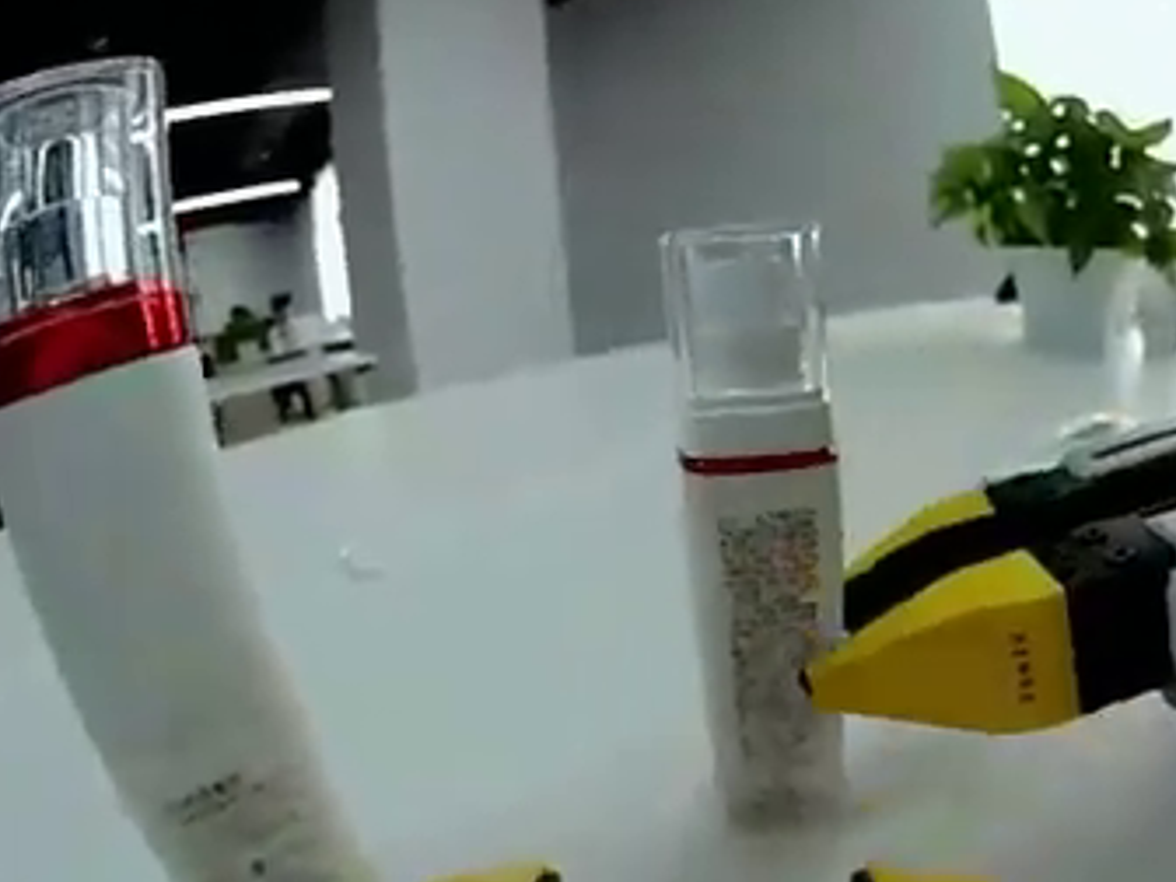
<question>If the arm slides the potted plant to the right in the image, does that move it toward or away from the small white bottle at (754, 579)?
Options: away from | toward</question>
<answer>away from</answer>
<question>Hit the tall white bottle at (145, 596) sideways toward the nearest side edge of the frame. Which way is that, left or right?
Options: right | left</question>
<answer>left</answer>
<question>For someone standing across from the camera and looking straight back at it, is the potted plant to the right or left of the small white bottle at (754, 579)?
Options: left | right</question>
<answer>left</answer>
